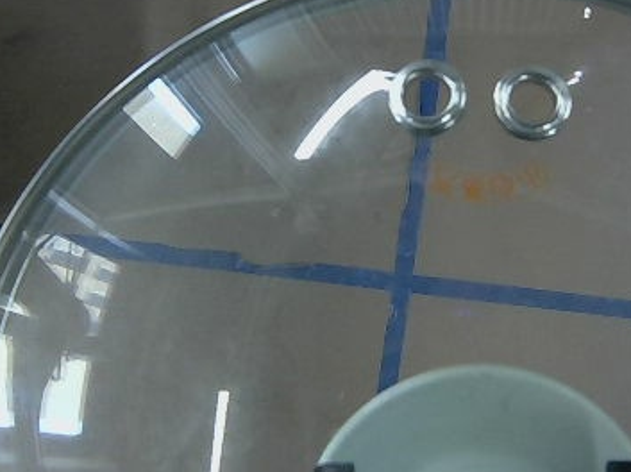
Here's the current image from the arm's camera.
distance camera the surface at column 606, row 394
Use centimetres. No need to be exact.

39

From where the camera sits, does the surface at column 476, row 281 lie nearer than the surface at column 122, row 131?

no

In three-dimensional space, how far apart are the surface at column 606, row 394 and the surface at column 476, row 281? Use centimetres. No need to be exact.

8

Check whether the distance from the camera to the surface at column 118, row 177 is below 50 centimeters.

yes

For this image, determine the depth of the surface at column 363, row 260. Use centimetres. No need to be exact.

40

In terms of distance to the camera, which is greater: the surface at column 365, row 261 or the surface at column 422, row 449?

surface at column 365, row 261

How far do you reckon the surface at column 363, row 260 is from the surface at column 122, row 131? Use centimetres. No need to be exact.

21

